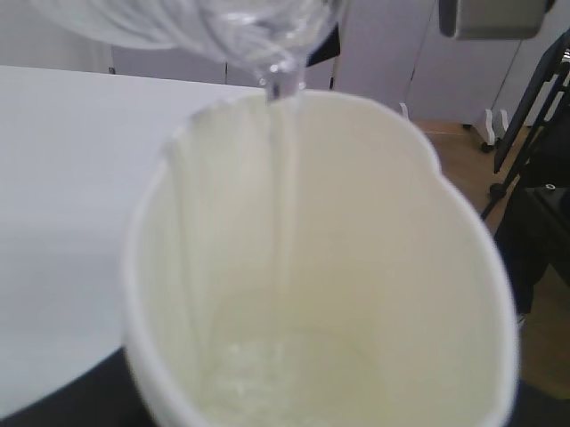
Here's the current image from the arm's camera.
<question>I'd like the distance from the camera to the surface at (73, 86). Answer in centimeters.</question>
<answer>about 44.3 cm</answer>
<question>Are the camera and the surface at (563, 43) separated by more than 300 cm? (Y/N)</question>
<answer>N</answer>
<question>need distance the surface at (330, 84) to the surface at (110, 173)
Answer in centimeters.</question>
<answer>about 148.9 cm</answer>
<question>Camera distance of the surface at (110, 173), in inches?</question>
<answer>about 13.1 in</answer>
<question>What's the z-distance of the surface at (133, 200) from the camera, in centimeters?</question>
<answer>about 31.2 cm</answer>
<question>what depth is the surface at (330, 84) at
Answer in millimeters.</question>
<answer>about 1724 mm</answer>
